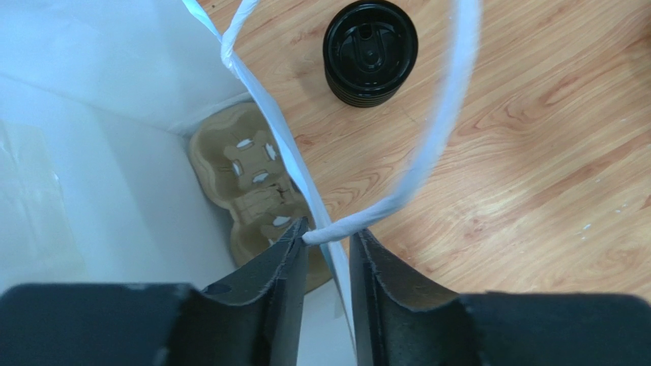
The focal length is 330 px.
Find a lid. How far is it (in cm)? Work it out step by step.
Location: (372, 37)
Edge pixels: (323, 53), (416, 53)
Size in pixels = 416 - 323 = 93 px
Actual size ≈ 9.0 cm
Distance from the camera = focal length · actual size / size in pixels = 330 · 9.0 / 93 = 31.9 cm
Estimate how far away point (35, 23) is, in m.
0.17
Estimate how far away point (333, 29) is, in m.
0.32
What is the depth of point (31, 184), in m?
0.17
